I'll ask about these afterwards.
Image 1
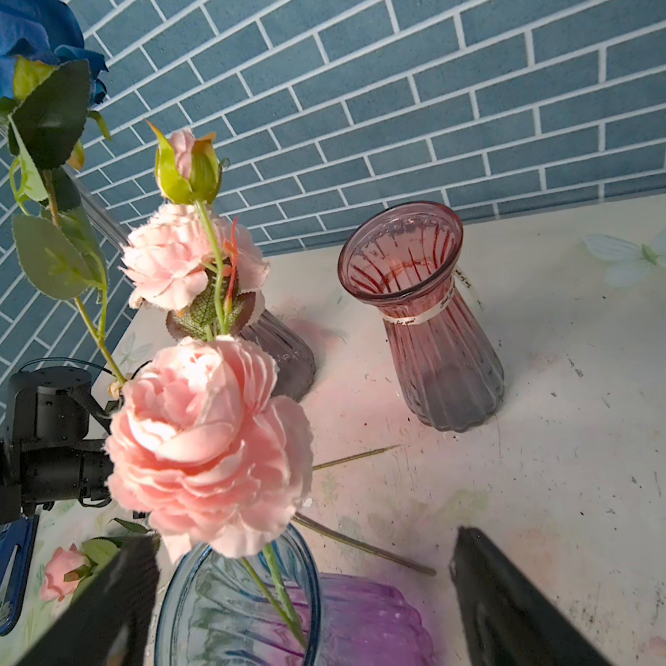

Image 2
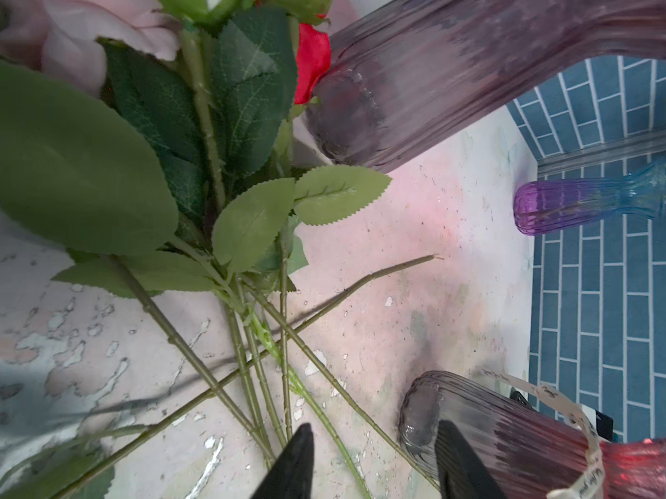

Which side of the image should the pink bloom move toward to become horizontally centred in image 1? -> Right
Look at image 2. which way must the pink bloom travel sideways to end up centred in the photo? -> Right
